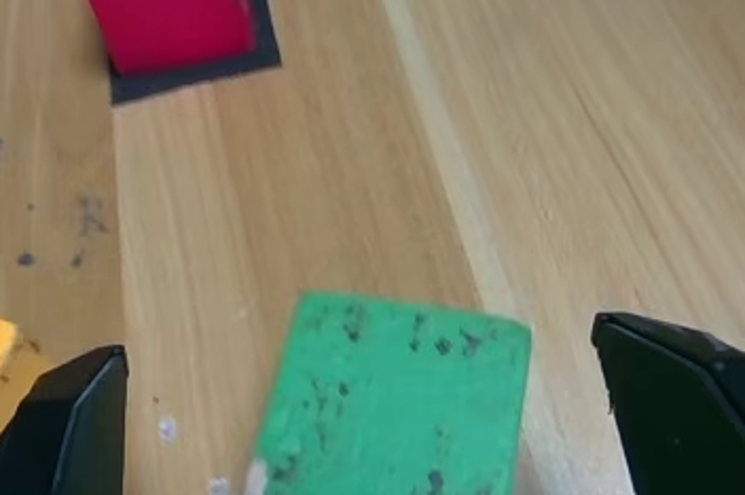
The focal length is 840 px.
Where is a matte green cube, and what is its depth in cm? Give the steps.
Position in the image: (390, 443)
Edge pixels: (260, 421), (513, 471)
Size in pixels = √((513 − 260)² + (471 − 421)²) = 258 px
Real size ≈ 3.9 cm
Distance = focal length × real size ÷ size in pixels = 840 × 3.9 ÷ 258 = 12.7 cm
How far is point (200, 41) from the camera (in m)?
0.230
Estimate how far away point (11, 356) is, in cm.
15.3
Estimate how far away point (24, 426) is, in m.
0.096
